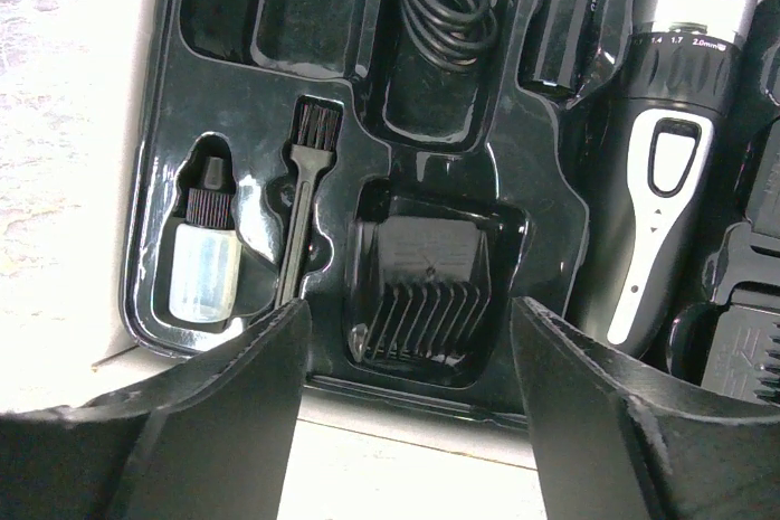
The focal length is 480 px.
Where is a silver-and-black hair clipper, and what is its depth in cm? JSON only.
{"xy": [692, 17], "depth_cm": 14.4}
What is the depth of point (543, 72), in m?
0.147
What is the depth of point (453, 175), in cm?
15.3
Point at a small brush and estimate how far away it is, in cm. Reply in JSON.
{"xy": [317, 128], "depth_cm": 14.9}
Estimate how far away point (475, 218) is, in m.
0.155
